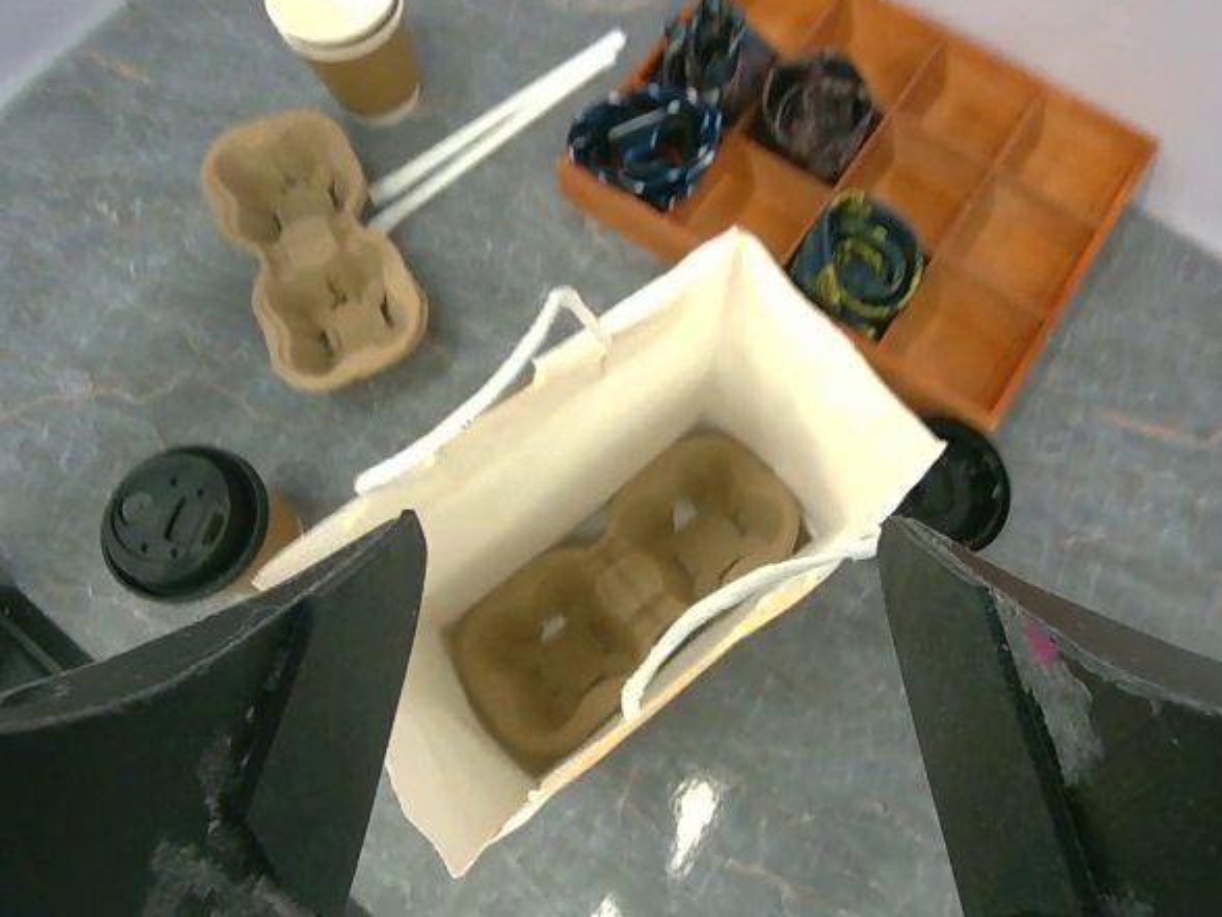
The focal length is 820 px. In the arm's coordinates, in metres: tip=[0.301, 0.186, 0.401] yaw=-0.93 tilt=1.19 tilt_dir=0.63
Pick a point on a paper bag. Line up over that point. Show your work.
Paper bag: pixel (718, 346)
Spot straight below the gripper: (652, 644)
Gap right in the image ≈ 0.033 m
Gap up in the image ≈ 0.133 m
Image right, in the arm's axes = (cos(yaw), sin(yaw)) = (cos(-0.93), sin(-0.93)) = (0.598, -0.802)
Image up, in the arm's axes = (-sin(yaw), cos(yaw)) = (0.802, 0.598)
Move = gap right × image right + gap up × image up = 0.033 × (0.598, -0.802) + 0.133 × (0.802, 0.598) = (0.126, 0.053) m
Target = tip + move = (0.301, 0.186) + (0.126, 0.053) = (0.427, 0.239) m
Length of the move = √(0.126² + 0.053²) = 0.137 m
Lined up to begin with (within 0.02 m)? 0.137 ≥ 0.02, so no
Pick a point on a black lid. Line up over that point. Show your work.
Black lid: pixel (188, 516)
Spot straight below the gripper: (652, 644)
Gap right in the image ≈ -0.253 m
Gap up in the image ≈ 0.066 m
Image right, in the arm's axes = (cos(yaw), sin(yaw)) = (cos(-0.93), sin(-0.93)) = (0.598, -0.802)
Image up, in the arm's axes = (-sin(yaw), cos(yaw)) = (0.802, 0.598)
Move = gap right × image right + gap up × image up = -0.253 × (0.598, -0.802) + 0.066 × (0.802, 0.598) = (-0.098, 0.242) m
Target = tip + move = (0.301, 0.186) + (-0.098, 0.242) = (0.203, 0.428) m
Length of the move = √((-0.098)² + 0.242²) = 0.261 m
Lined up to begin with (within 0.02 m)? 0.261 ≥ 0.02, so no
